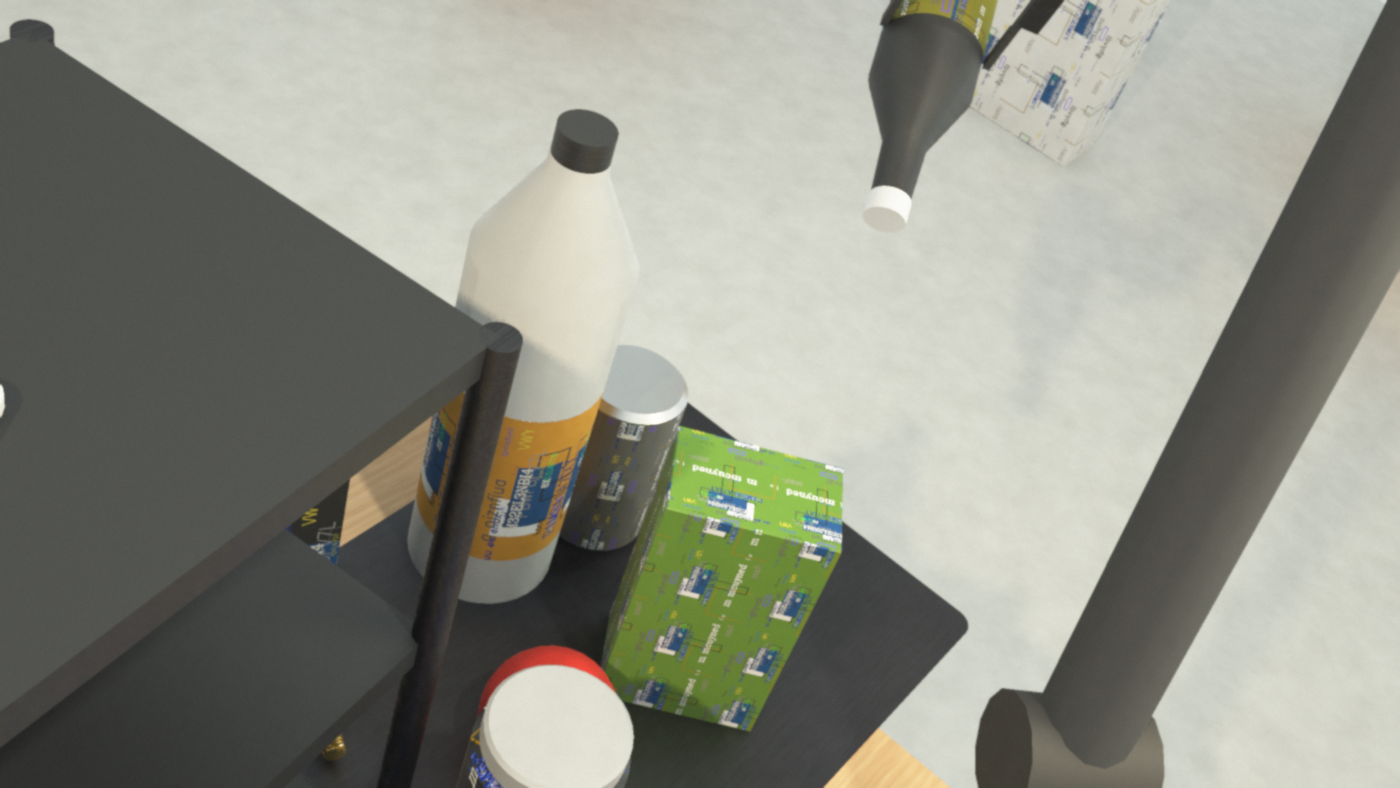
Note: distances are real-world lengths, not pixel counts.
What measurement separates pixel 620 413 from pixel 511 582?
0.121 meters

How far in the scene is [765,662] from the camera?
82.7 cm

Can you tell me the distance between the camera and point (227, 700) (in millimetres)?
585

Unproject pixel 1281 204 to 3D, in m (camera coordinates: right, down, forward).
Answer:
(1.343, -0.438, 3.466)

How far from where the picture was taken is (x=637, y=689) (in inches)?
33.59

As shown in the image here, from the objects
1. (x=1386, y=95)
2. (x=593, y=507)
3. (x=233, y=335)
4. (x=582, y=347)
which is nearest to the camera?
(x=233, y=335)

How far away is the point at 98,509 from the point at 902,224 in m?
0.686

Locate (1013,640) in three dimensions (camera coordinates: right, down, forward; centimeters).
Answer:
(47.2, 37.1, 226.1)

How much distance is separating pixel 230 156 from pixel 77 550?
2.310 m

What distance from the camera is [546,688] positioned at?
677 millimetres

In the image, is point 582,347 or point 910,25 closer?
point 582,347

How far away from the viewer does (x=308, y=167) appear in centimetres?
262.1

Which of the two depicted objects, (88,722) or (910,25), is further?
(910,25)

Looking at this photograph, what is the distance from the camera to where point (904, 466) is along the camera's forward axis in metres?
2.476

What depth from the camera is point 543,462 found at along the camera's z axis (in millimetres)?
809

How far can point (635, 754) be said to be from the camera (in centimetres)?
83.9

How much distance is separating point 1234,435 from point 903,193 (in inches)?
17.11
